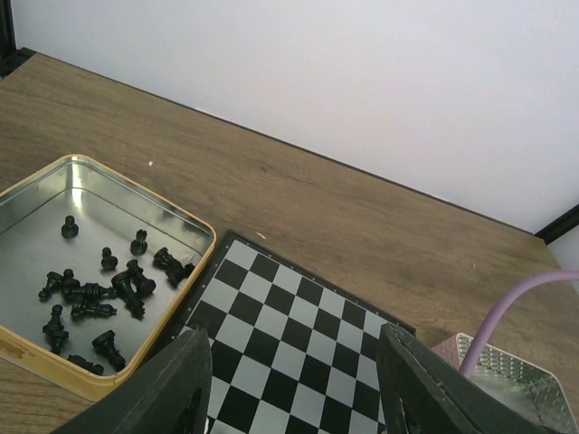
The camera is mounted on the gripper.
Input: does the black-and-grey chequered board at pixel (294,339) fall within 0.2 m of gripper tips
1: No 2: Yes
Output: 1
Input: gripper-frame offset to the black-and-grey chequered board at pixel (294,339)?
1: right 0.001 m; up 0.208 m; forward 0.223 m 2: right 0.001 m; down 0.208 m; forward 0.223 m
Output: 2
